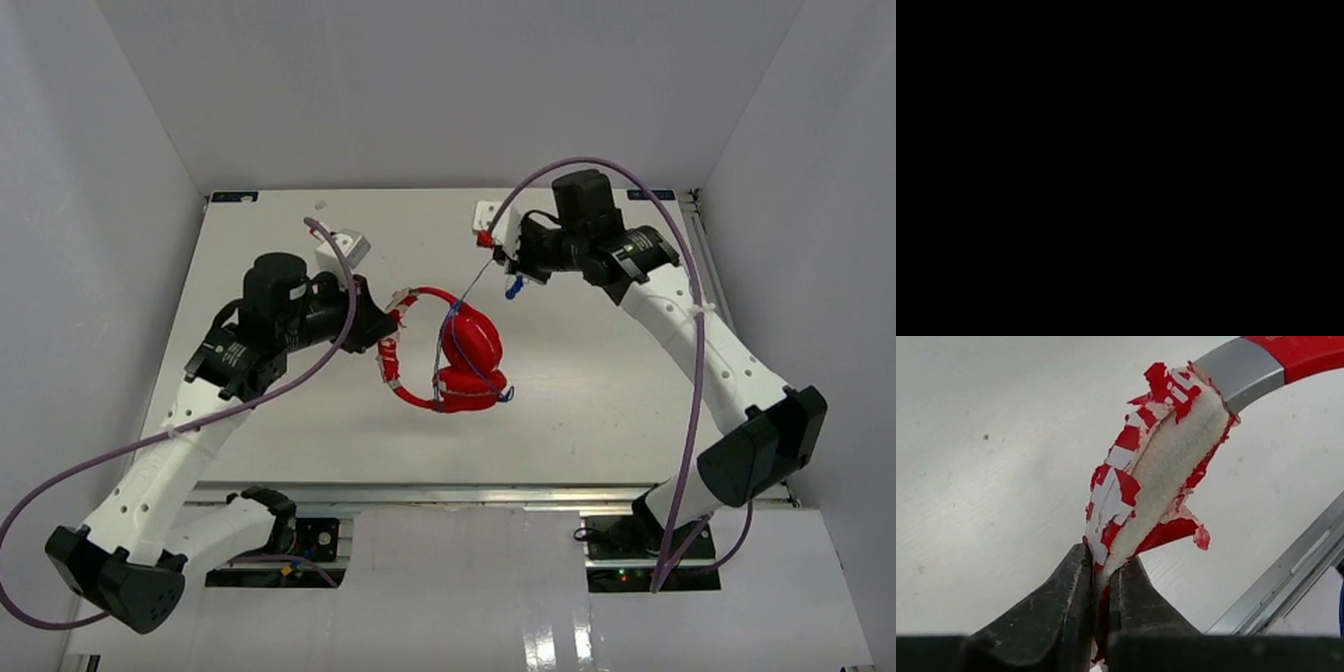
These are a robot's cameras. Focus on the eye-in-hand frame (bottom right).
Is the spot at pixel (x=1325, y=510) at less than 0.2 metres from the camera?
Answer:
No.
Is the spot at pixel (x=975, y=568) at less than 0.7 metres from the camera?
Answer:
Yes.
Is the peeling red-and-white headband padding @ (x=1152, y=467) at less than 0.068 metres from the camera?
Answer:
No.
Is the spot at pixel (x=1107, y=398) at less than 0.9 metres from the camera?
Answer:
Yes.
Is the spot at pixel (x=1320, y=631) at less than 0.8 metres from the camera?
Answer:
Yes.
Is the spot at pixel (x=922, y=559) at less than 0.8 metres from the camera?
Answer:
Yes.
